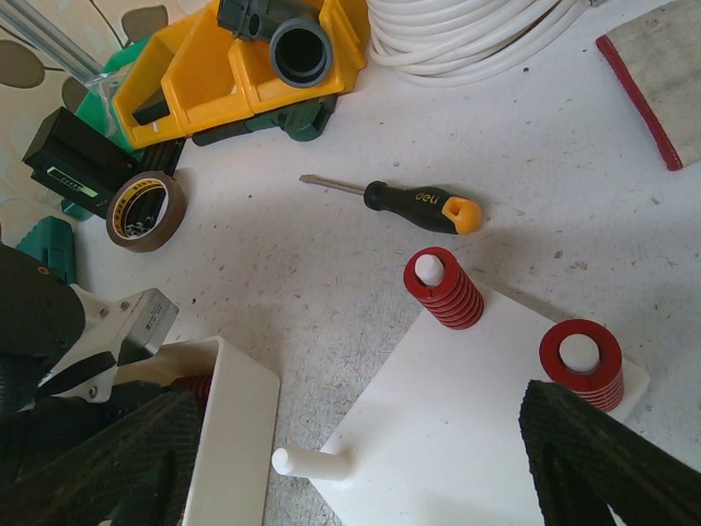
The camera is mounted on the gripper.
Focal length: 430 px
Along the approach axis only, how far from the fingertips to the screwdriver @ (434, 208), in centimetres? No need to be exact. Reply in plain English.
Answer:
The forward offset of the screwdriver @ (434, 208) from the gripper's fingertips along the approach axis is 21cm.
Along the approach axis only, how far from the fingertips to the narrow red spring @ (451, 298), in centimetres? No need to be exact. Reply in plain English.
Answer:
The forward offset of the narrow red spring @ (451, 298) from the gripper's fingertips along the approach axis is 12cm.
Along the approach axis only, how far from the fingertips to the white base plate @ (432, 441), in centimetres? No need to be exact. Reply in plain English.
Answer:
The forward offset of the white base plate @ (432, 441) from the gripper's fingertips along the approach axis is 10cm.
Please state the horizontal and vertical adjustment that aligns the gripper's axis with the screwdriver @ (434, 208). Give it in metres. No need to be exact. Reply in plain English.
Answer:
In the end effector's frame, pointing the fingers straight at the screwdriver @ (434, 208) calls for a shift of 0.05m to the right and 0.03m down.
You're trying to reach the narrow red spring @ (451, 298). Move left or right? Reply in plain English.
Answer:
Horizontally, the narrow red spring @ (451, 298) is offset from the gripper to the right.
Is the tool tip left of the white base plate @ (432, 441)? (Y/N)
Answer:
Y.
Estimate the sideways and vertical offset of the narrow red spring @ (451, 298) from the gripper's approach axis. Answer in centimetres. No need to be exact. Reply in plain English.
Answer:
The sideways and vertical offset from the gripper's axis to the narrow red spring @ (451, 298) is 5cm to the right and 5cm down.
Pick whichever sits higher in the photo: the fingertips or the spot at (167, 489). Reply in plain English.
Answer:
In the photo, the fingertips appear higher than the spot at (167, 489).
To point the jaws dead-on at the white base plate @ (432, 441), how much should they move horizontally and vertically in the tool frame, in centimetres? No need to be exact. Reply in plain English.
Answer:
The sideways and vertical offset from the gripper's axis to the white base plate @ (432, 441) is 4cm to the right and 12cm down.
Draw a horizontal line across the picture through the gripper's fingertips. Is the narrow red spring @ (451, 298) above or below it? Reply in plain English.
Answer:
In the picture, the narrow red spring @ (451, 298) is above the gripper's fingertips.
